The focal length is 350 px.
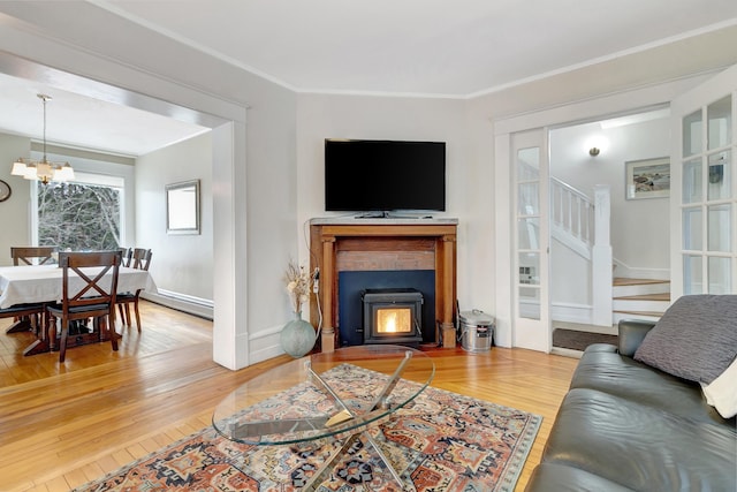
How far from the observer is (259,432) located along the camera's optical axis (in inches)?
50.9

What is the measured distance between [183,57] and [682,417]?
342cm

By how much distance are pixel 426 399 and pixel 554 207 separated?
365 centimetres

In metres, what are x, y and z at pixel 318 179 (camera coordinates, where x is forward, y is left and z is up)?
(3.46, 0.50, 0.66)

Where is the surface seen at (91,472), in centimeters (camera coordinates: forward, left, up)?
(161, 128, -105)

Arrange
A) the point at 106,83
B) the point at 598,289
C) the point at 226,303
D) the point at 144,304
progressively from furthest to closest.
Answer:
the point at 144,304 > the point at 598,289 > the point at 226,303 > the point at 106,83

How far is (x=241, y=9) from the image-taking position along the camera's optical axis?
2227mm

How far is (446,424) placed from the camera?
197cm

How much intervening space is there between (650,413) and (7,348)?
504cm

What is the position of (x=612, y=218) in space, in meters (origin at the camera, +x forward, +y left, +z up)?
(5.05, -3.52, 0.40)

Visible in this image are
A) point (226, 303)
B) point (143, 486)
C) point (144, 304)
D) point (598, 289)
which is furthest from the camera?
point (144, 304)

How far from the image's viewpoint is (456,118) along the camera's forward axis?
3588 mm

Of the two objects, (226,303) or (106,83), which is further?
(226,303)

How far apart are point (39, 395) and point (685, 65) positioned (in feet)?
16.8

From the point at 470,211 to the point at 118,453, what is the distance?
3.27 m

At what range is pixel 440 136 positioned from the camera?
3570mm

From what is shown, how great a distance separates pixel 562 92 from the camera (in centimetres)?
307

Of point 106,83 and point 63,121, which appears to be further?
point 63,121

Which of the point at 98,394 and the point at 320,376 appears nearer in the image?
the point at 320,376

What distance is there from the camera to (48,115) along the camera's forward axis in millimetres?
4090

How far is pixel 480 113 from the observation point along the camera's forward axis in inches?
138

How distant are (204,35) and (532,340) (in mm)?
3751

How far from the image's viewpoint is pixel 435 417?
2049 mm
